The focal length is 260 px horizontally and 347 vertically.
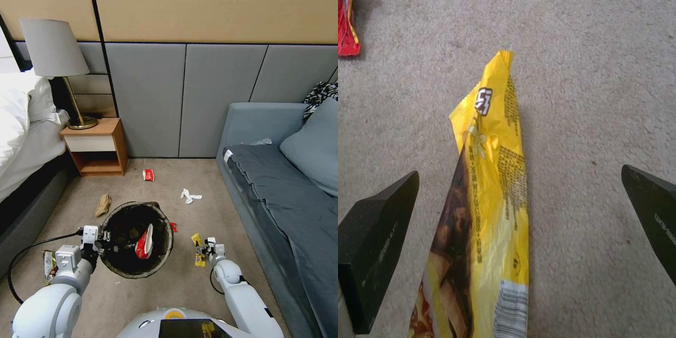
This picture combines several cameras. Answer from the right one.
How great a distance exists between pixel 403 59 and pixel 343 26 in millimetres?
62

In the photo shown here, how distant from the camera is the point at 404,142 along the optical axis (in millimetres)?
198

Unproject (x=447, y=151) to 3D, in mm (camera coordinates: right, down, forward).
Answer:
(-45, -10, 194)

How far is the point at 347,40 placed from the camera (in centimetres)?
22.9

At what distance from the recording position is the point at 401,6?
9.81 inches

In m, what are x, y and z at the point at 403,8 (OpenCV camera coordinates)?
(-0.101, -0.118, 0.248)

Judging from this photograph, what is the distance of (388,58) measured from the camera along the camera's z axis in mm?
227

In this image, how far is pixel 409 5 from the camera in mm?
250

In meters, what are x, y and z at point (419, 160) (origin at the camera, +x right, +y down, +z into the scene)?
(-0.067, -0.005, 0.193)

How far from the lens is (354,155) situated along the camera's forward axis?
199 millimetres

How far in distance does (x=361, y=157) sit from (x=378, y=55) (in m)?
0.076

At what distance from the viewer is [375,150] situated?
7.81 inches

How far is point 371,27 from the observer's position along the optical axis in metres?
0.242

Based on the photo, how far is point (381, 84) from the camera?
218 mm
